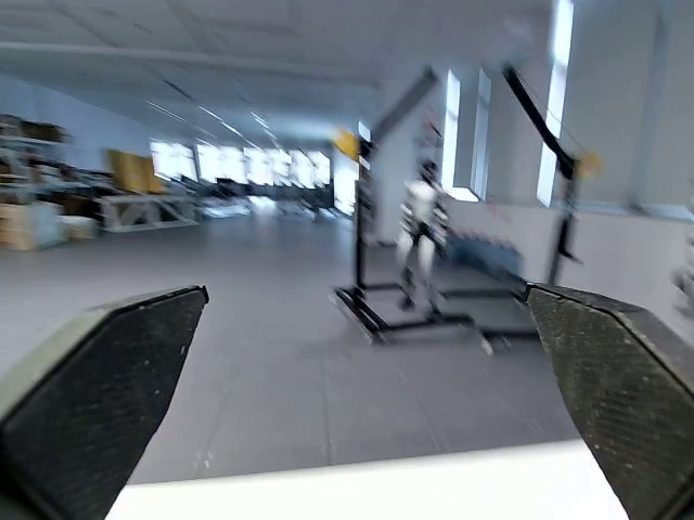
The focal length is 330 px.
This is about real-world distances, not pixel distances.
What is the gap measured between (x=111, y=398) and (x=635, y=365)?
0.318 feet

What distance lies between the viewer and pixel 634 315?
6.4cm

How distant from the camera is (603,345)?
68mm

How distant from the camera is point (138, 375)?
0.07 m

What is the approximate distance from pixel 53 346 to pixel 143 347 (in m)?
0.02

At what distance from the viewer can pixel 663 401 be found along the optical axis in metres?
0.05

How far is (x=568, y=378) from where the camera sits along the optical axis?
79 millimetres

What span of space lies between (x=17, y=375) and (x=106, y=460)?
2.2 centimetres

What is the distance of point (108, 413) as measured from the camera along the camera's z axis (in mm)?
61

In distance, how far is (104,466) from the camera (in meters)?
0.06

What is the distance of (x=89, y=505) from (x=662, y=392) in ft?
0.32

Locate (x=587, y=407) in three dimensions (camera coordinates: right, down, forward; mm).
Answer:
(50, 29, 72)

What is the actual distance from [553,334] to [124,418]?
0.324 ft

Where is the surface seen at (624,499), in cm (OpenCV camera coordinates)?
(5.0, 4.3, 6.1)

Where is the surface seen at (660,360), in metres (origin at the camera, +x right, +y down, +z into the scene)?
(0.051, 0.014, 0.055)

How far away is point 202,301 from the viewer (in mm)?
95

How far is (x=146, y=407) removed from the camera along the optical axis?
7.2 centimetres

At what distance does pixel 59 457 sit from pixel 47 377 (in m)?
0.01
